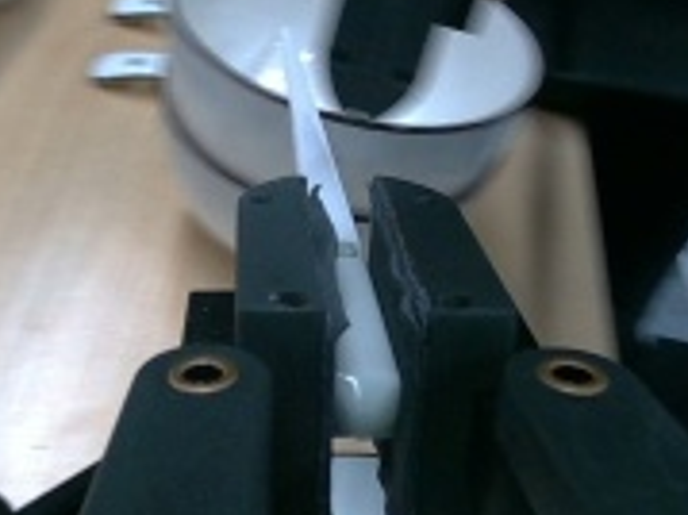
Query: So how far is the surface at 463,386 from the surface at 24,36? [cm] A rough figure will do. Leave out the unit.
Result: 33
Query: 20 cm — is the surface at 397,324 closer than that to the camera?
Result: yes
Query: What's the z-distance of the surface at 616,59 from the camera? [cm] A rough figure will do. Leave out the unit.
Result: 40
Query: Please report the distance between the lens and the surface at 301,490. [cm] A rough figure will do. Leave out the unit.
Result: 9
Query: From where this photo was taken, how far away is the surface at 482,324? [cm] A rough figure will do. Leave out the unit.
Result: 8
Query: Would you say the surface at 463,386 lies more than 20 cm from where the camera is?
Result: no
